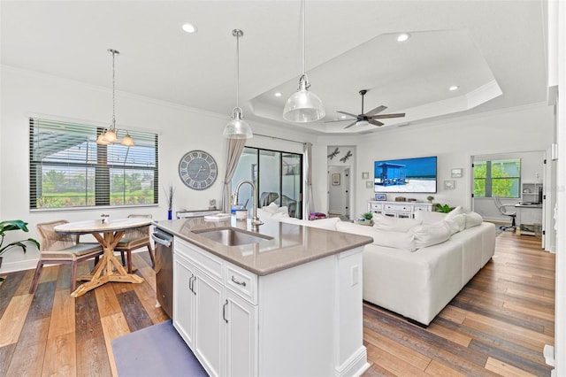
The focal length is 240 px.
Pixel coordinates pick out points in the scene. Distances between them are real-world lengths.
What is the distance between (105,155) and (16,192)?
47.9 inches

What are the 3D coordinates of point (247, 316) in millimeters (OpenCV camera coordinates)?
(-179, 638, 1219)

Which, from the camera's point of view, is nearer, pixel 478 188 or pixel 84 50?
pixel 84 50

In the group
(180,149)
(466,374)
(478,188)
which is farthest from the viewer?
(478,188)

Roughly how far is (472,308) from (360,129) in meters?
5.31

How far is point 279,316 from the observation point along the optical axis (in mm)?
1232

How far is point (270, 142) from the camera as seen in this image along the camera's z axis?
6555 millimetres

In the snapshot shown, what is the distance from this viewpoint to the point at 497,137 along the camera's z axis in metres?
5.35

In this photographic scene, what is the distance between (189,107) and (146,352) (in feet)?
14.4

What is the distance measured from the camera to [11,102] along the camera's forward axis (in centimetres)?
346

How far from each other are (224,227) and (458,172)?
20.1 ft

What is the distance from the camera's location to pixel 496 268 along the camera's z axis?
12.0ft

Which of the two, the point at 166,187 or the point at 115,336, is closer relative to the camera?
the point at 115,336

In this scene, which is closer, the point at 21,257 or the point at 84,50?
the point at 84,50

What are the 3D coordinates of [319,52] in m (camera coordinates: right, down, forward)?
(0.43, -1.61, 2.89)

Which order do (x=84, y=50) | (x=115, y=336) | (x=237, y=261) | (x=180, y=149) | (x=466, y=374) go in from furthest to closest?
1. (x=180, y=149)
2. (x=84, y=50)
3. (x=115, y=336)
4. (x=466, y=374)
5. (x=237, y=261)

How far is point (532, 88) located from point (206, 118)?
19.3 ft

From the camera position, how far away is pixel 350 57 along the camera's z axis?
11.2 feet

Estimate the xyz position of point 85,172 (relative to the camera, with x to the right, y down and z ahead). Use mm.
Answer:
(-3259, -270, 4027)

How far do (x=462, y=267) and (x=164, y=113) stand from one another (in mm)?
5304

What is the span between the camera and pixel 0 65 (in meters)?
3.35

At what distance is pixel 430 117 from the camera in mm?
5699

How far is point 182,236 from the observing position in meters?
1.84
